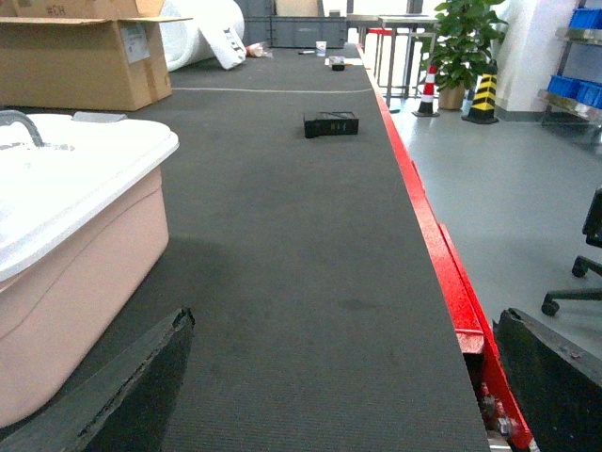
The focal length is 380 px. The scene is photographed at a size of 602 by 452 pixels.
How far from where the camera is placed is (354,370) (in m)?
0.341

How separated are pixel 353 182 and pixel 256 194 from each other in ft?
0.598

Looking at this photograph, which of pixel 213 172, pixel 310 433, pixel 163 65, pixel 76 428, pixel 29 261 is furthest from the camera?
pixel 163 65

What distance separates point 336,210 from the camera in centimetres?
61.1

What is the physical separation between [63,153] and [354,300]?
330mm

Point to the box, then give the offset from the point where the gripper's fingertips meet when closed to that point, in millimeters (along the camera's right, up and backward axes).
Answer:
(75, 273), offset (-197, -9, -208)

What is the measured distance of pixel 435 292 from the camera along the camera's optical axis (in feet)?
1.418

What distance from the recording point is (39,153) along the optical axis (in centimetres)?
36.7

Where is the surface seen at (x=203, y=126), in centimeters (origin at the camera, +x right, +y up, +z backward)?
(-27.7, 29.2, -102.1)

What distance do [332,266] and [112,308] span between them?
0.249 meters

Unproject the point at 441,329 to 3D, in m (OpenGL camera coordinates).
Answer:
(0.137, -0.096, -0.384)

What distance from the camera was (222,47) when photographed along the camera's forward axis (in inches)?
73.16

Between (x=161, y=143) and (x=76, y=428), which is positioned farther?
(x=161, y=143)

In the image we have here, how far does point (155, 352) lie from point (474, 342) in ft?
1.194

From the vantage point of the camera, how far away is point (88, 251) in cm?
32.2

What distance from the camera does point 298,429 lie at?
0.295 m

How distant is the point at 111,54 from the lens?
1.073m

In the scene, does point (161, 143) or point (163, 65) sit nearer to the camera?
point (161, 143)
